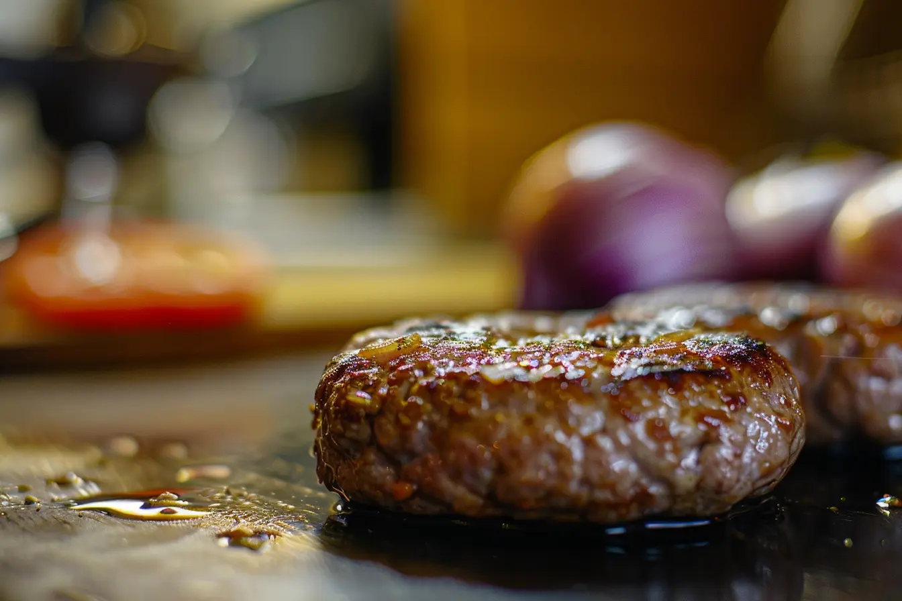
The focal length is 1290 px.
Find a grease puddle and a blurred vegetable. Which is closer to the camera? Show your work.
Grease puddle: at (146, 506), depth ~ 26.0 cm
Blurred vegetable: at (619, 216), depth ~ 45.6 cm
Comparison: 26.0 < 45.6
Answer: grease puddle
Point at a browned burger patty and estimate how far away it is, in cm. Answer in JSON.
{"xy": [555, 421], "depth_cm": 23.3}
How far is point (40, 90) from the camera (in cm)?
54.3
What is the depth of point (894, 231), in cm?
37.4
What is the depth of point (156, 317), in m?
0.45
